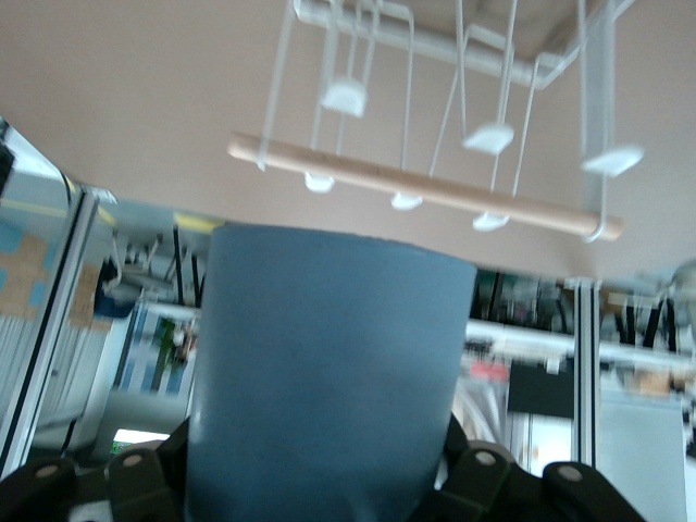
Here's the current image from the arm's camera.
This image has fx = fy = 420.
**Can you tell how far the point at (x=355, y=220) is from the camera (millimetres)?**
827 mm

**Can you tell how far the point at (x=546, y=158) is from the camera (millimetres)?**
518 mm

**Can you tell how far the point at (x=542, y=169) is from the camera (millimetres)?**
546 mm

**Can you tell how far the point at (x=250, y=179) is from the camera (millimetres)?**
703 mm

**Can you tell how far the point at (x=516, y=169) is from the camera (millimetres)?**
555 mm

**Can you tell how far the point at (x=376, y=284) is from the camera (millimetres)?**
101 mm

